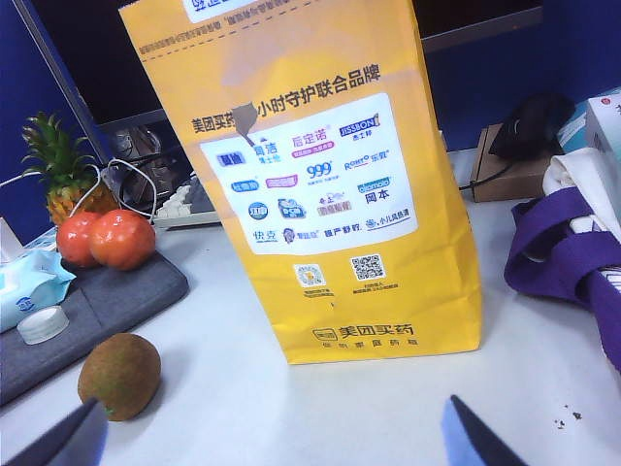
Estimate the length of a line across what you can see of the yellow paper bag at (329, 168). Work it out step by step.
Real span ≈ 14.8 cm
Edges: (211, 199), (439, 140)
Span in the image = sqrt((439 - 211)^2 + (199 - 140)^2) = 236 px
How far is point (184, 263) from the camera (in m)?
0.601
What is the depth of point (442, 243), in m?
0.278
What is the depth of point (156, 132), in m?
0.756
